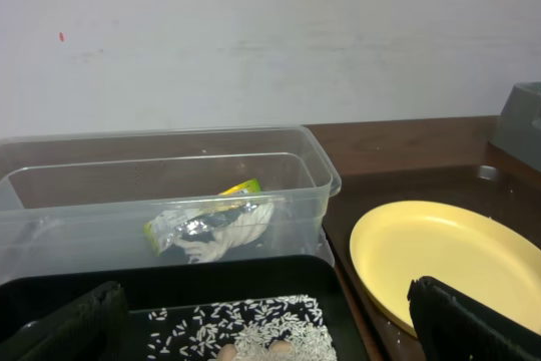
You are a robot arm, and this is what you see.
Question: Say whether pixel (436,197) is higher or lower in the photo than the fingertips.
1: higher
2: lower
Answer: 1

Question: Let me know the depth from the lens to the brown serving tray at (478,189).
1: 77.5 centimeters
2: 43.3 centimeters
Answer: 2

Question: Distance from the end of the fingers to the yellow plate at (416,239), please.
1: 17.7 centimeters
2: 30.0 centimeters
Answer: 2

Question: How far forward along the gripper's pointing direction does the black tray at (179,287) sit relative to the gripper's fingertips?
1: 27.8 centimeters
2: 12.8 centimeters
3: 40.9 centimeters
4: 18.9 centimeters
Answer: 2

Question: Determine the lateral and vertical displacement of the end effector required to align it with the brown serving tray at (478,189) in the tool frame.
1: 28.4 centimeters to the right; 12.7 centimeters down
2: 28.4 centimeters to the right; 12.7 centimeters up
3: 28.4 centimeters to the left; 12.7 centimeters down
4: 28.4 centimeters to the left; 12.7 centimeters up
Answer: 1

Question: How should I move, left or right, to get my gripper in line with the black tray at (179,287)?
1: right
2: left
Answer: 2

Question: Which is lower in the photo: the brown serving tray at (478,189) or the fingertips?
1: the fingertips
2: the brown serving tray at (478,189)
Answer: 1

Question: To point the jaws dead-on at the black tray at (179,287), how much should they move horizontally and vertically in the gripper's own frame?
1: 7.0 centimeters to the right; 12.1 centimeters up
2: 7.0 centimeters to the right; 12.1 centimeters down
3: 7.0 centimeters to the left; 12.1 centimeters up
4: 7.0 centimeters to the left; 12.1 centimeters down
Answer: 4

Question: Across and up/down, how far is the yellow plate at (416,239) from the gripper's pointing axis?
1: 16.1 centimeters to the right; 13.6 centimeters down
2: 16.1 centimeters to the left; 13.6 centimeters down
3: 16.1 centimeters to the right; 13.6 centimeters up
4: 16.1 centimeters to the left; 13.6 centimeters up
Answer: 1

